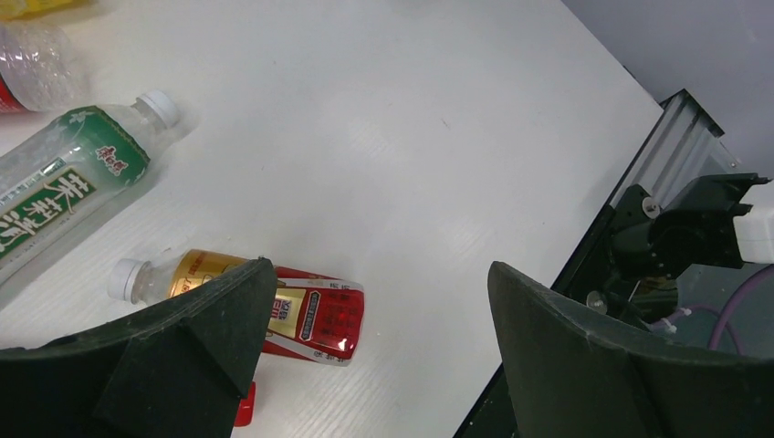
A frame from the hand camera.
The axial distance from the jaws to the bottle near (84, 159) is 12.3 cm.
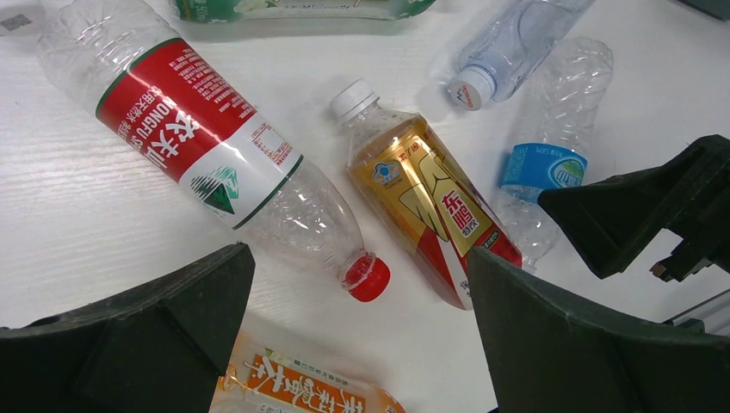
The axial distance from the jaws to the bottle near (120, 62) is 8.1 cm.
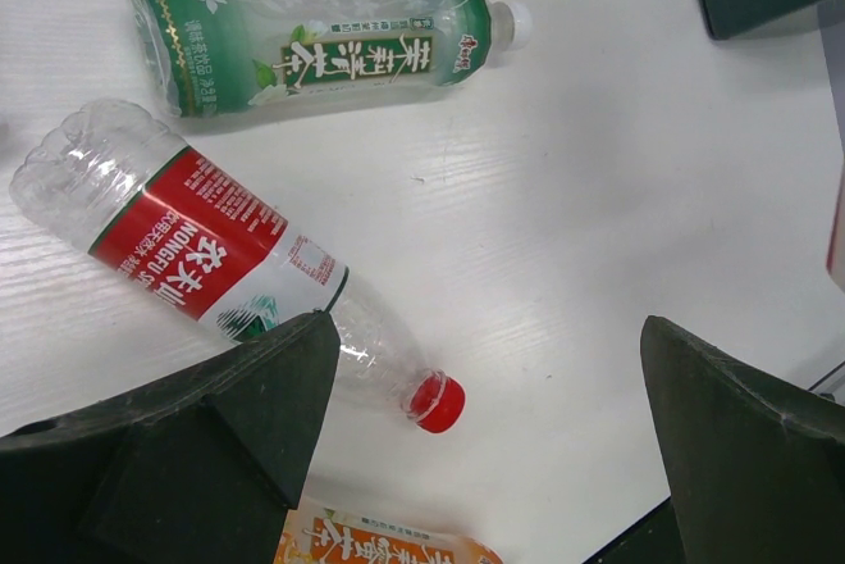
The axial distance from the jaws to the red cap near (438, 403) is 5.1 cm.
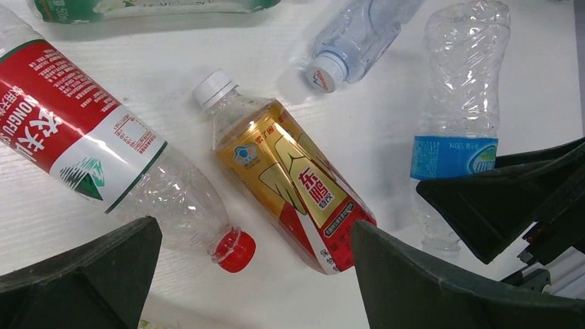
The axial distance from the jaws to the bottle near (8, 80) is 6.6 cm.
